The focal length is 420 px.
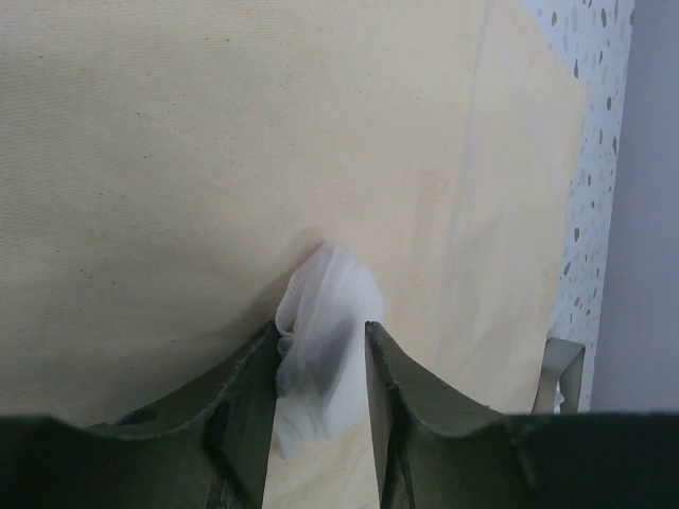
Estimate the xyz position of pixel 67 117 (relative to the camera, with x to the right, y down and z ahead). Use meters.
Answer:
(-0.063, -0.032, 0.093)

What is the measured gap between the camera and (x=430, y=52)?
0.186 m

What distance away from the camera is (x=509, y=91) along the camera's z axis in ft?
0.811

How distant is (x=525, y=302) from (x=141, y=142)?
0.300 m

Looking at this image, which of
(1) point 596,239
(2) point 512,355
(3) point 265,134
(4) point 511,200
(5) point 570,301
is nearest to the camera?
(3) point 265,134

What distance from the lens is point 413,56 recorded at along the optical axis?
0.177 m

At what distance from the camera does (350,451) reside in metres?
0.189

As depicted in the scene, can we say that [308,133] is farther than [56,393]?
Yes

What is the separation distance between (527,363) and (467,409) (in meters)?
0.305

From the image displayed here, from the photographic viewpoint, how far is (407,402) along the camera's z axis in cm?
7.8

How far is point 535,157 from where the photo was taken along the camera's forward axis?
29.1cm

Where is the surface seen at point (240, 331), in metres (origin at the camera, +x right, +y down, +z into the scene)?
(-0.035, 0.024, 0.135)

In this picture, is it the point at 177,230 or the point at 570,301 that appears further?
the point at 570,301

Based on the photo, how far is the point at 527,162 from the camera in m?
0.283

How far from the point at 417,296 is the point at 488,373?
0.414 feet

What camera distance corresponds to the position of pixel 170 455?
5.0 centimetres

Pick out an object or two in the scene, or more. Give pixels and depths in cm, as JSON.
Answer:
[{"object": "white gauze square", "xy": [329, 308], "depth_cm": 14.1}]

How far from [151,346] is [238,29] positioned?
9.4 cm
